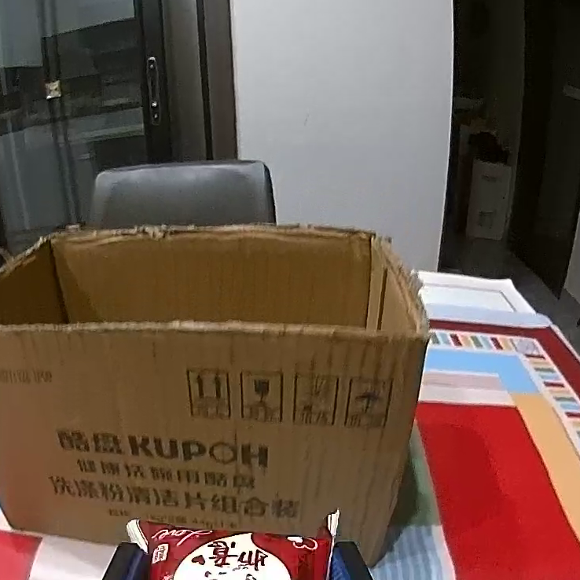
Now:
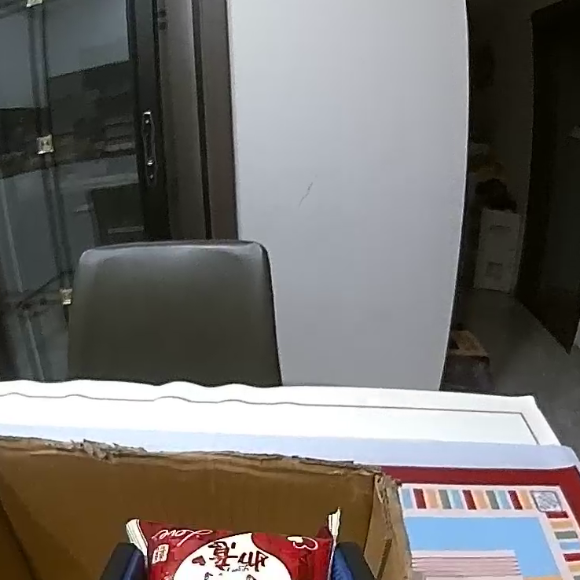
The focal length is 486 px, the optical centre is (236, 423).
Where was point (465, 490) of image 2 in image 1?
[452, 334]
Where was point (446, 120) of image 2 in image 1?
[432, 65]
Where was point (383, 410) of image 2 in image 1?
hidden
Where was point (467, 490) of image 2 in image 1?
[453, 334]
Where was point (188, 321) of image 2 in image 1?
hidden
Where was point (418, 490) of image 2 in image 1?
hidden
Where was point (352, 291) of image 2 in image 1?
[346, 220]
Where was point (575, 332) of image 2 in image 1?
[565, 278]
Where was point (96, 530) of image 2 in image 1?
[145, 312]
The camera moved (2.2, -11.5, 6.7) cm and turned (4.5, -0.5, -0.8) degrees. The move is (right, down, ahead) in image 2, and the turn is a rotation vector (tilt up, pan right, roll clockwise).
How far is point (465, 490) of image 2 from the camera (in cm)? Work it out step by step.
In image 1: (452, 334)
Lens distortion: too large to triangulate
Estimated depth ~ 40.8 cm
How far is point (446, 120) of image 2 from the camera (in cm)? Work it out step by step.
In image 1: (432, 65)
Lens distortion: too large to triangulate
Estimated depth ~ 93.0 cm
